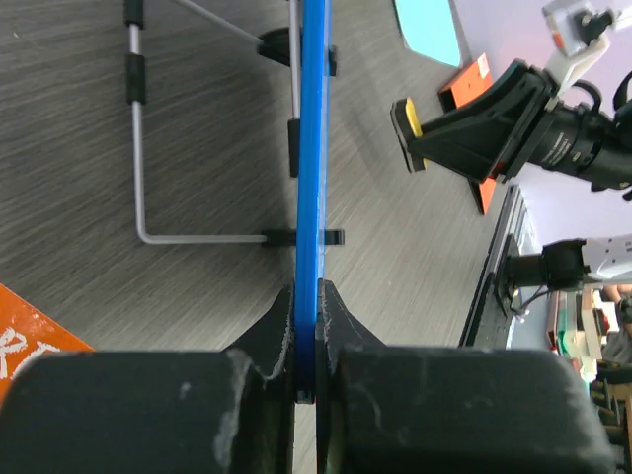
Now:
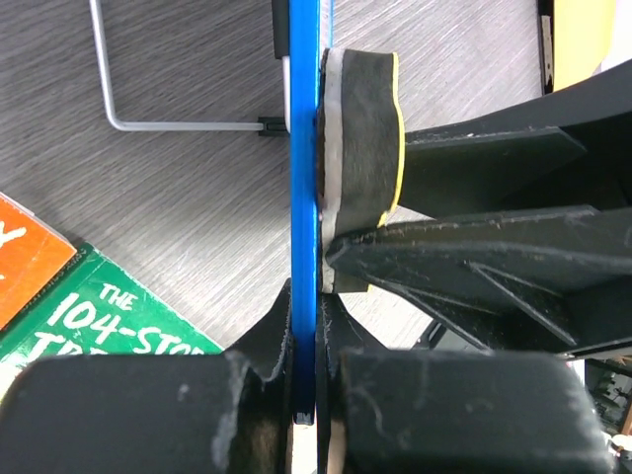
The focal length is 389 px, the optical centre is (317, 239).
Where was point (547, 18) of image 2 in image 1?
hidden
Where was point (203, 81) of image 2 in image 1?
[217, 206]
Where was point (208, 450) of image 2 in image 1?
on the gripper
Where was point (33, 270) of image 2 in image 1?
hidden
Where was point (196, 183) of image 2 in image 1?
[218, 298]
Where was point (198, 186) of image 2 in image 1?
[221, 300]
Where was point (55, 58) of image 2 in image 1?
[99, 200]
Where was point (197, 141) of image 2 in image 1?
[216, 259]
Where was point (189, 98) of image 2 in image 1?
[207, 222]
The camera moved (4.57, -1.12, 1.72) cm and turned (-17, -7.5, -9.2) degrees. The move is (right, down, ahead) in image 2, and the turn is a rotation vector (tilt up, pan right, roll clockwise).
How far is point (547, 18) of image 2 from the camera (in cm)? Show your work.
Match in image 1: hidden, so can't triangulate
Depth ~ 52.1 cm
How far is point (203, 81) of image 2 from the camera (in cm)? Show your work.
Match in image 1: (217, 206)
Lens distortion: small
Corrected for the turn = (217, 206) rotated by (17, 7.5, 9.2) degrees = (281, 73)
Disparity in x = 281 - 203 = 78 px
Pixels from centre = 281 - 317 = -36 px
Depth = (focal length * move right - pixels from centre * move ahead) / disparity = (389 * 4.57 - (-36) * 1.72) / 78 = (1777.73 - (-61.92)) / 78 = 1839.65 / 78 = 23.6 cm
